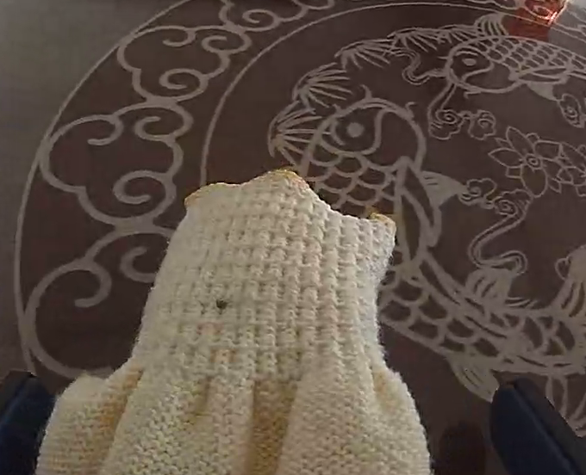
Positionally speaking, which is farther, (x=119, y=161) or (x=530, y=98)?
(x=530, y=98)

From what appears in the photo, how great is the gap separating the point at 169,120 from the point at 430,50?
11.8cm

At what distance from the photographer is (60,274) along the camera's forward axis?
134mm

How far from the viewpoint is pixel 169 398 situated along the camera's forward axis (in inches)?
3.23

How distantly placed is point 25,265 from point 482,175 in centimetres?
14.6

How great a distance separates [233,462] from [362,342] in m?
0.030

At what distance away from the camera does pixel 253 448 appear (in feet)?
0.262

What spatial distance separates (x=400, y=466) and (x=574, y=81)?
0.712ft

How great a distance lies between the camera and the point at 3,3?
0.707 ft

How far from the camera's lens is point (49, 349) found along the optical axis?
0.121 m

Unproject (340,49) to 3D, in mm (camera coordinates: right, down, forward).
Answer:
(20, -77, 207)

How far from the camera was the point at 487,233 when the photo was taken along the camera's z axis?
0.517 feet

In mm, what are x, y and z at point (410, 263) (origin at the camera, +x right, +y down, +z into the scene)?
(33, 7, 148)

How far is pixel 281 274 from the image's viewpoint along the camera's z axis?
0.324 ft

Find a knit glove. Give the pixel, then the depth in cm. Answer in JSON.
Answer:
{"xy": [246, 407], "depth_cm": 8.2}

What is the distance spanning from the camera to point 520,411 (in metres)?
0.096

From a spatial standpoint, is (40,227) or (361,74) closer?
(40,227)

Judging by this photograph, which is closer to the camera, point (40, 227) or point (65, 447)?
point (65, 447)
